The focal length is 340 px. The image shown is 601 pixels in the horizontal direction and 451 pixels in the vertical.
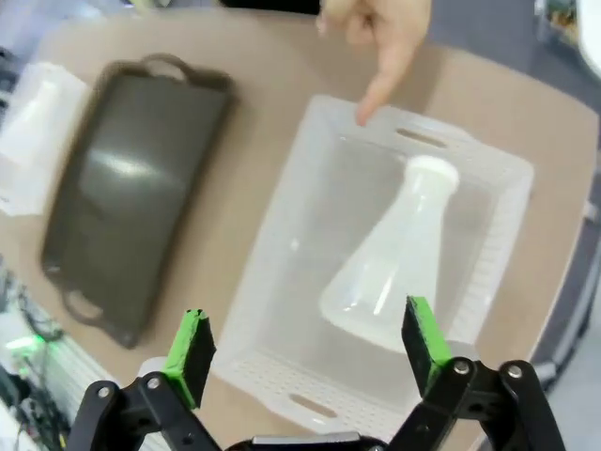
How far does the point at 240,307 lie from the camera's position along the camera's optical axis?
0.33 metres

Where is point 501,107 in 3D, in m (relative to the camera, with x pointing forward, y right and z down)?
(0.325, 0.228, -0.143)

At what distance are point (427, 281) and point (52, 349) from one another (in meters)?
0.90

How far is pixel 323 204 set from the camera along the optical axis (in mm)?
374

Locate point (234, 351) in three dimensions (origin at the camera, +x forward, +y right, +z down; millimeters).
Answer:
(349, -73, 128)

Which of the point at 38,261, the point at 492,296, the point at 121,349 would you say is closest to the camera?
the point at 492,296

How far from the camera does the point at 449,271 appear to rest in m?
0.33

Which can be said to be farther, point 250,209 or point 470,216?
point 250,209

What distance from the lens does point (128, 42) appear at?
1.627ft

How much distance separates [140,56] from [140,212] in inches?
10.85

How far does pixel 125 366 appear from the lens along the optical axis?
0.45m

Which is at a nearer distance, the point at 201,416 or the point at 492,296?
the point at 492,296

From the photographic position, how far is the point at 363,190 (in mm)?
363

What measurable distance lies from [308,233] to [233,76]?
0.24 meters

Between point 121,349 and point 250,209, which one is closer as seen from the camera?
point 250,209

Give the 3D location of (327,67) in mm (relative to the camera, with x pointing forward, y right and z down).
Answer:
(387, 31, -204)

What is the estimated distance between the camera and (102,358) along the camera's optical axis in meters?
0.46

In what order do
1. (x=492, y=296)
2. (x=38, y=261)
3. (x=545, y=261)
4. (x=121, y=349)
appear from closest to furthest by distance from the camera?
(x=492, y=296) < (x=545, y=261) < (x=121, y=349) < (x=38, y=261)

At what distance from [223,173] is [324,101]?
170 mm

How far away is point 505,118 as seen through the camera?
32.3 centimetres

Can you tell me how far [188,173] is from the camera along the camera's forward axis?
426 millimetres

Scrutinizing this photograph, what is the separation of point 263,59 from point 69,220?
1.348ft

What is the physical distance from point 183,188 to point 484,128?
37.4 centimetres
